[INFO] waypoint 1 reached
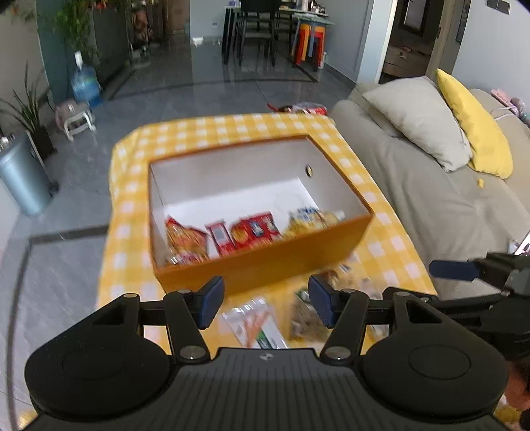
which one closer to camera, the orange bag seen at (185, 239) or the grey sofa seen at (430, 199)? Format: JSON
{"result": "orange bag"}
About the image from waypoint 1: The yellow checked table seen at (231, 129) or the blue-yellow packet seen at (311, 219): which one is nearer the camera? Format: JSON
{"result": "blue-yellow packet"}
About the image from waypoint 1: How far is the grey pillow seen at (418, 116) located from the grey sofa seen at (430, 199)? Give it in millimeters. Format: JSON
{"result_mm": 299}
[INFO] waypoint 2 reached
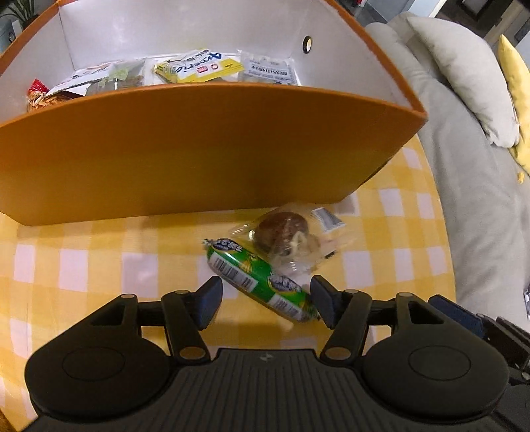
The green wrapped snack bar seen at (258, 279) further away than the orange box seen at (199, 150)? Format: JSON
{"result": true}
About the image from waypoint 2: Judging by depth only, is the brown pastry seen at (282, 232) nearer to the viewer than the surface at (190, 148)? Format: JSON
{"result": false}
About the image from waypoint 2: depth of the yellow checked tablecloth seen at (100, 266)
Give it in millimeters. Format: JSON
{"result_mm": 150}
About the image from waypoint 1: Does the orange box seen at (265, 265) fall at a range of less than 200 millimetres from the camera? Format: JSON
{"result": false}
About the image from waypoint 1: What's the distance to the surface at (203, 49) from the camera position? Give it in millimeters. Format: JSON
{"result_mm": 3015}
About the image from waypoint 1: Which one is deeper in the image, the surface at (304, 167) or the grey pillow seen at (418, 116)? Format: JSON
{"result": "grey pillow seen at (418, 116)"}
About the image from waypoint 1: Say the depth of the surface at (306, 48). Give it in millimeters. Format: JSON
{"result_mm": 2200}
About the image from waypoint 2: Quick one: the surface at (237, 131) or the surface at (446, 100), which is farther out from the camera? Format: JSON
{"result": "surface at (446, 100)"}
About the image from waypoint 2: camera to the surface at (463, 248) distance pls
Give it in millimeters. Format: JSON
{"result_mm": 339}
